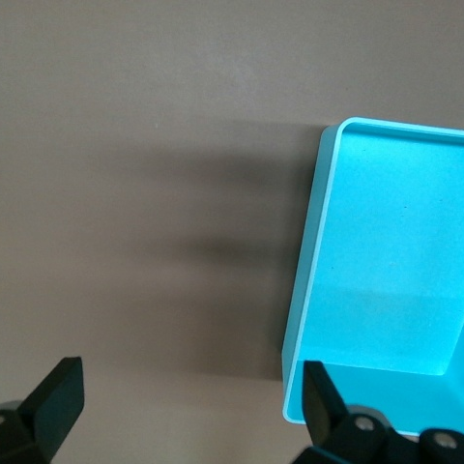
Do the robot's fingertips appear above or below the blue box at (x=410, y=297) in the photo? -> The robot's fingertips appear below the blue box at (x=410, y=297) in the photo.
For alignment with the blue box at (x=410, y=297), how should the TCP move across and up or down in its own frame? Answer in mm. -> Shift 249 mm to the right and 54 mm down.
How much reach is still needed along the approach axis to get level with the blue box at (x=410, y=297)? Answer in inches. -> 11.5 in or so.
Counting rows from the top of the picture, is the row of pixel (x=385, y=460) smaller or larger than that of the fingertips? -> The row number is larger for pixel (x=385, y=460).
